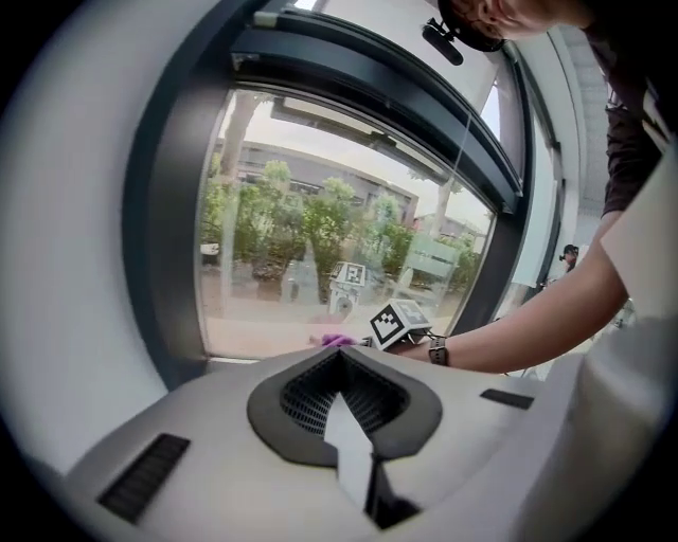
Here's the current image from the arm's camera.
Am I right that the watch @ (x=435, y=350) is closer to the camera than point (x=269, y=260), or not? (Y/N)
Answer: Y.
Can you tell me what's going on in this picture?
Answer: A fisheye view shows a person reaching an arm toward the bottom of a large dark-framed window, with a black-and-white patterned cube near their hand and green shrubs outside.
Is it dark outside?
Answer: No, it is daylight outside.
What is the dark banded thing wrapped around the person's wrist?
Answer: A wristwatch
